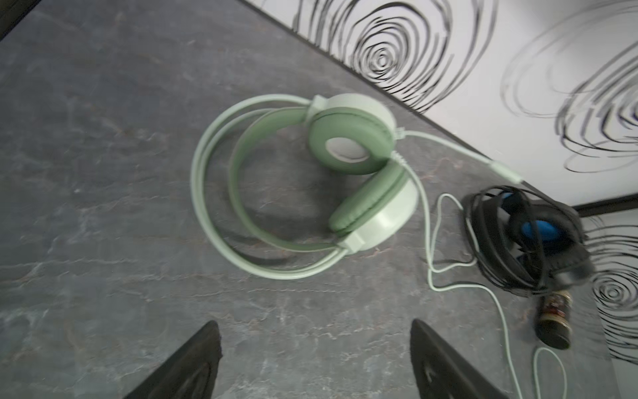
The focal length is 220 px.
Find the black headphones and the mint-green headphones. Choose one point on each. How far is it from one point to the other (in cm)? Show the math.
Black headphones: at (532, 255), depth ≈ 38.1 cm
Mint-green headphones: at (351, 123), depth ≈ 22.7 cm
Offset across the image ≈ 37.2 cm
Depth offset = 38.1 - 22.7 = 15.4 cm
Straight-line distance = √(offset across the image² + depth offset²) = √(37.2² + 15.4²) = 40.3 cm
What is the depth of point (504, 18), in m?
0.326
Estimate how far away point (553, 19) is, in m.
0.318
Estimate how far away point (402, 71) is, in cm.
41.4
